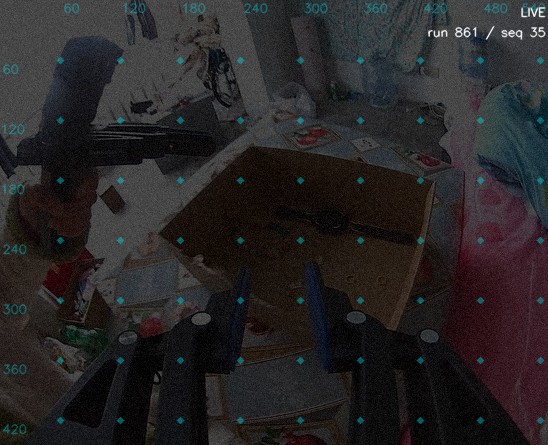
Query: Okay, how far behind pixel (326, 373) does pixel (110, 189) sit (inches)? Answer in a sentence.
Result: Pixel (110, 189) sits deeper in the scene than pixel (326, 373), by 46.6 inches.
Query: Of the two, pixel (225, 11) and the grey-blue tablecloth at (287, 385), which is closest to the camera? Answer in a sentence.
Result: Measured from the camera, the closer of pixel (225, 11) and the grey-blue tablecloth at (287, 385) is the grey-blue tablecloth at (287, 385).
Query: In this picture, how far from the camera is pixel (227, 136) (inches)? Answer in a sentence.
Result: From the lens, pixel (227, 136) is about 71.9 inches away.
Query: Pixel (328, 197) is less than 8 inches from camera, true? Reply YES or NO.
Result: NO
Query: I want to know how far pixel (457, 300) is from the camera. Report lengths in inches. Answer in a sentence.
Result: From the lens, pixel (457, 300) is about 9.7 inches away.
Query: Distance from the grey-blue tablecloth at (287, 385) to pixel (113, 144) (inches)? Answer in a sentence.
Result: The estimated distance from the grey-blue tablecloth at (287, 385) to pixel (113, 144) is 11.4 inches.
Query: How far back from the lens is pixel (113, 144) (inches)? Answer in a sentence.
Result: Pixel (113, 144) appears at a camera distance of 5.2 inches.
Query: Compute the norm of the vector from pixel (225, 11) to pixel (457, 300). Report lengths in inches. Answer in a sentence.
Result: As the crow flies, pixel (225, 11) to pixel (457, 300) is 82.8 inches.
